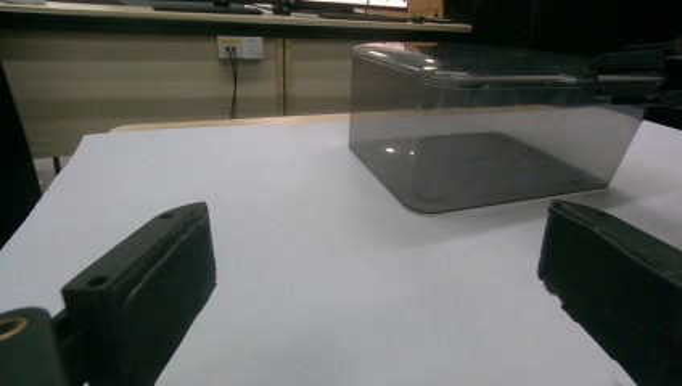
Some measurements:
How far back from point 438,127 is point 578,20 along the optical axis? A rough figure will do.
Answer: 969 millimetres
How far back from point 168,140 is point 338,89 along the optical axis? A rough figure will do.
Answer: 1243 millimetres
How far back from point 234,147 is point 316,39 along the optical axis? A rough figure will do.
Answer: 1101 millimetres
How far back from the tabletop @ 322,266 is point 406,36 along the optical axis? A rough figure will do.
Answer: 1065 millimetres
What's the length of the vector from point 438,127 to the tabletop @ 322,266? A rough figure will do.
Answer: 121 millimetres
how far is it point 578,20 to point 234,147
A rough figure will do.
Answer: 1378 millimetres
